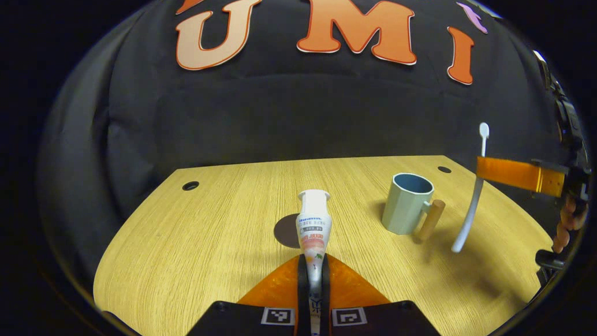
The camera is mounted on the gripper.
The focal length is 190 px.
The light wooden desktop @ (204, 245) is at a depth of 29 centimeters.
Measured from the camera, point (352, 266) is 24 centimeters away.
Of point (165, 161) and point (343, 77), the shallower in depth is point (343, 77).
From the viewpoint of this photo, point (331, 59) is 44 centimeters away.
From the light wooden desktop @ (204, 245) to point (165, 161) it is 52 centimeters.
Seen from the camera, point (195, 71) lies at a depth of 44 centimeters.
